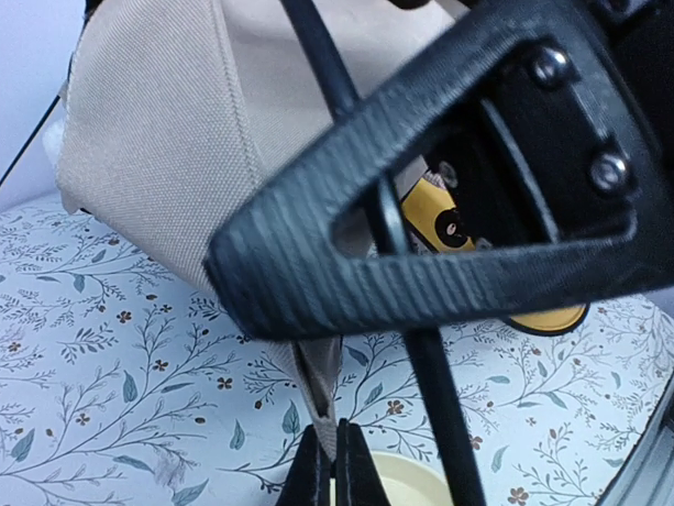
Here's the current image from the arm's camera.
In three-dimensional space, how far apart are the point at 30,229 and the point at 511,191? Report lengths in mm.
613 millimetres.
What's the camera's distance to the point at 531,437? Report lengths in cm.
27.6 centimetres.
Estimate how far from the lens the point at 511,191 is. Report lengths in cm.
6.4 centimetres.
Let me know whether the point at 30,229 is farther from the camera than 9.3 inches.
Yes.
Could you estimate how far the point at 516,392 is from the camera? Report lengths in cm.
32.0 centimetres.
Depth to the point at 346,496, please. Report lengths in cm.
6.2 centimetres.
